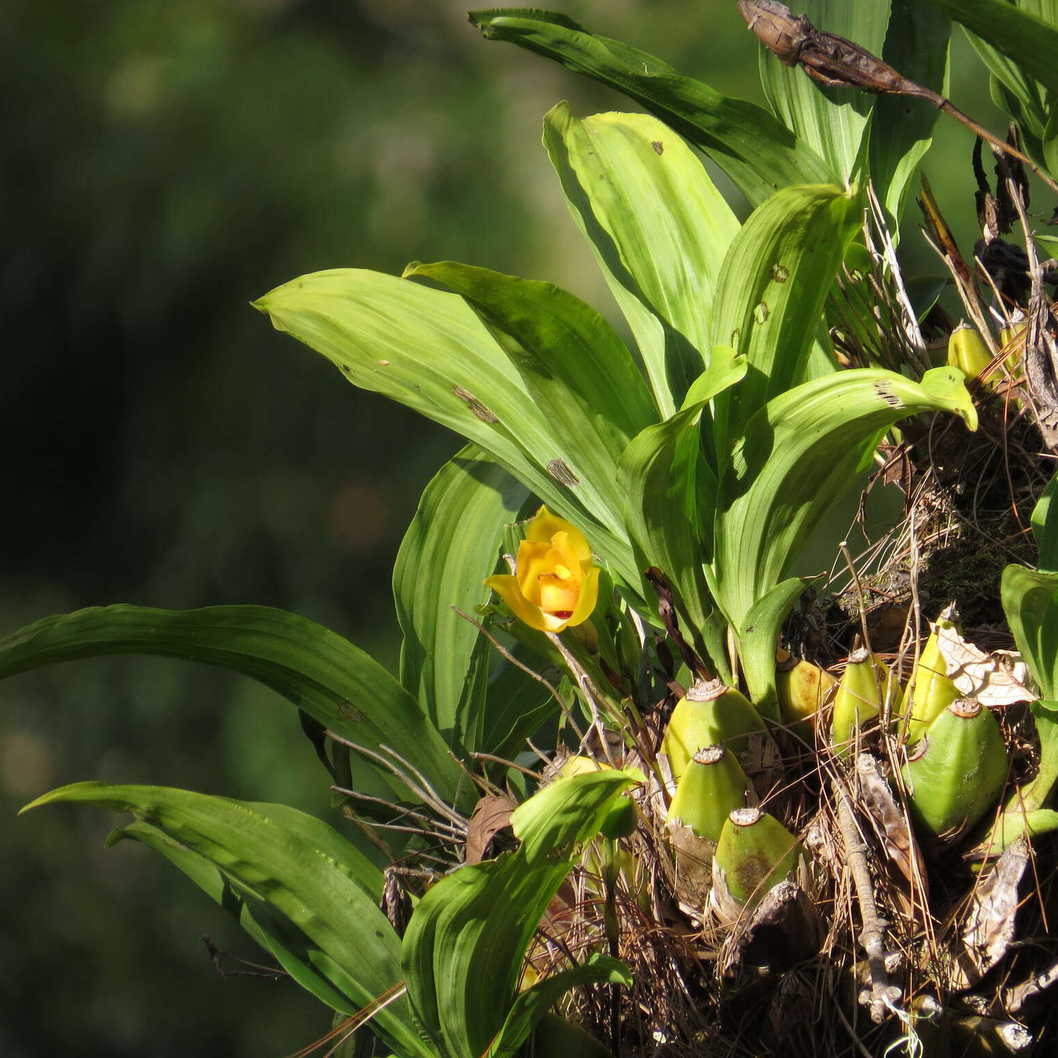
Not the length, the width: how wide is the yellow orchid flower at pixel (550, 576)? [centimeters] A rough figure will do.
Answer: About 5 centimeters.
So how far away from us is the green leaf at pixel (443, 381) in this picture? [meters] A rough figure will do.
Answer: About 0.65 meters.
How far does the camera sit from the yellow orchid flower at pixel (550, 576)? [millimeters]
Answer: About 617 millimeters.
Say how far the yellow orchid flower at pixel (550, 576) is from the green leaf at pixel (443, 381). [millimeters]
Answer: About 108 millimeters.
